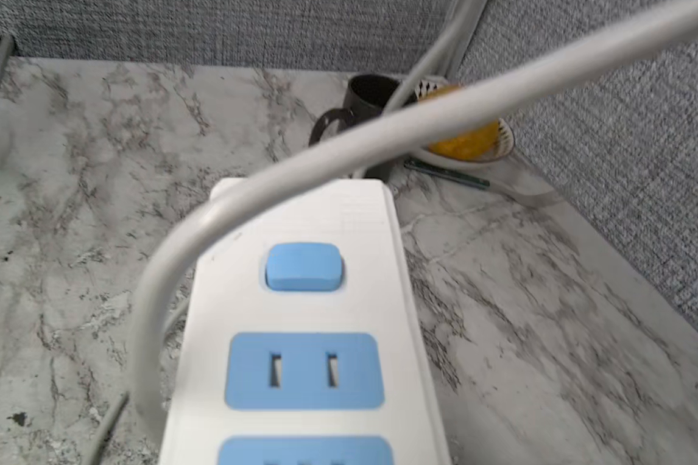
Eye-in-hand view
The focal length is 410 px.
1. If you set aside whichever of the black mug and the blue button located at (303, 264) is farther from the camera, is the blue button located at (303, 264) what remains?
yes
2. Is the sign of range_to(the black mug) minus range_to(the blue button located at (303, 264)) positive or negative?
positive
